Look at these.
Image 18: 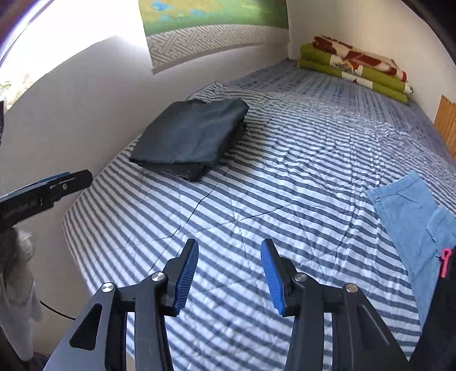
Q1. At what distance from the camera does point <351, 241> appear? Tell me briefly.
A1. Estimated at 23.6 centimeters.

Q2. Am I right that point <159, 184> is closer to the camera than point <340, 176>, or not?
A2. No.

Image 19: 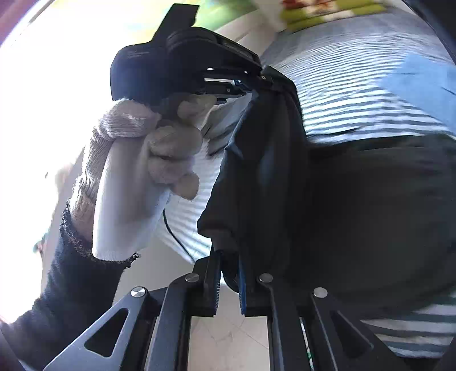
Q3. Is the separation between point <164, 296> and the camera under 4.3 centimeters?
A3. No.

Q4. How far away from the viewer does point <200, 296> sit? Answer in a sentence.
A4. That's 6.8 centimeters.

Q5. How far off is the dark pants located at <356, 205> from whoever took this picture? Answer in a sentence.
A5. The depth is 18.4 centimeters.

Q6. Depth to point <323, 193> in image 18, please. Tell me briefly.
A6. About 30.4 centimeters from the camera.

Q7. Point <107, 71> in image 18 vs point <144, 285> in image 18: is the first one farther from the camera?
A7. Yes.

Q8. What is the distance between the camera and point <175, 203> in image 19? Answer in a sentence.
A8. It's roughly 62.0 centimeters from the lens.

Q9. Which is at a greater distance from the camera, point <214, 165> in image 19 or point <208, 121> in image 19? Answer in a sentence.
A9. I'd go with point <208, 121> in image 19.

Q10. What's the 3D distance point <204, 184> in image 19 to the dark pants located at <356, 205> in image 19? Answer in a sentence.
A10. They're about 42.4 centimeters apart.

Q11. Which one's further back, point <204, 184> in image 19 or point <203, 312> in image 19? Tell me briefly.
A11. Looks like point <204, 184> in image 19.

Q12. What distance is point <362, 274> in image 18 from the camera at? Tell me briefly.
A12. 19.8 centimeters or so.

